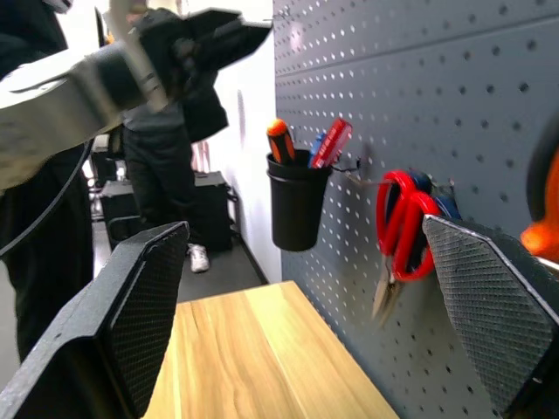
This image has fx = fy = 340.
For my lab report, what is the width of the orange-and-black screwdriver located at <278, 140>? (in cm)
The real width of the orange-and-black screwdriver located at <278, 140> is roughly 2.6 cm.
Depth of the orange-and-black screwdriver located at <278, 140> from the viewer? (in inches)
The range from the camera to the orange-and-black screwdriver located at <278, 140> is 15.0 in.
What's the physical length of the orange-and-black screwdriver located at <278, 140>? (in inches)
Taking its longest dimension, the orange-and-black screwdriver located at <278, 140> measures about 2.1 in.
